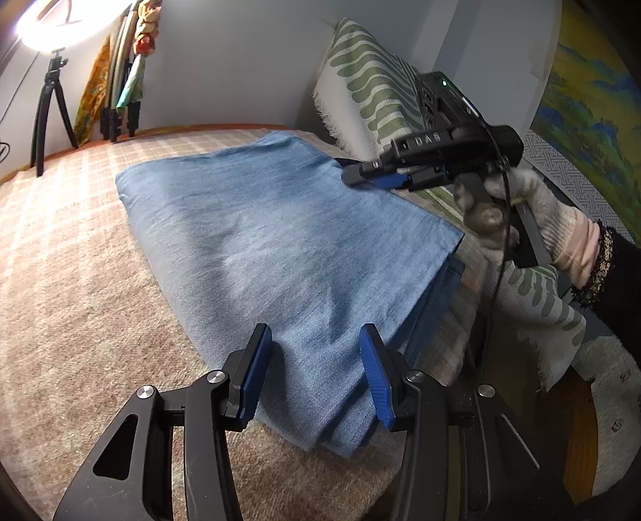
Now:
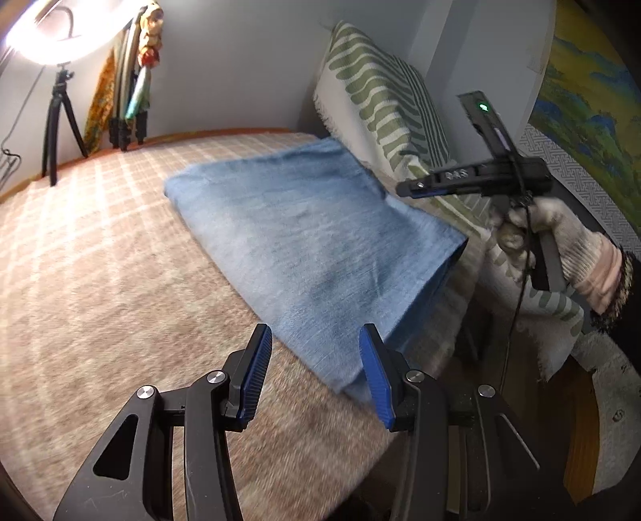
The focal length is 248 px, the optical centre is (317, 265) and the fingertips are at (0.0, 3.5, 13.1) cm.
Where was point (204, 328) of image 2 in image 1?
[177, 339]
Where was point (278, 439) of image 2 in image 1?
[263, 476]
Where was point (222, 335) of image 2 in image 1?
[198, 350]
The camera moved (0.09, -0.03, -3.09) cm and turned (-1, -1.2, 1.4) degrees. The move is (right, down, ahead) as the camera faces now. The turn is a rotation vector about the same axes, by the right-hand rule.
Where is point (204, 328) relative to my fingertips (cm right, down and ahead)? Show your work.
In image 1: (177, 339)
Lens distortion: too large to triangulate
Depth ≈ 16.4 cm
Right of the camera ≈ -8.3 cm
Down from the camera ≈ 4.6 cm
From the fingertips = (right, down, depth) - fingertips = (-8.3, 4.6, 16.4) - (0.0, 3.5, 13.1) = (-8.3, 1.1, 3.3) cm
If I closed now, would that point be between the fingertips? no
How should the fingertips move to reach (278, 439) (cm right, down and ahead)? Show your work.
In image 1: (263, 476)
Lens distortion: too large to triangulate
Depth ≈ 12.2 cm
Right of the camera ≈ -2.3 cm
Down from the camera ≈ 10.6 cm
From the fingertips = (right, down, depth) - fingertips = (-2.3, 10.6, 12.2) - (0.0, 3.5, 13.1) = (-2.3, 7.1, -0.9) cm
If I closed now, would that point be between the fingertips? no
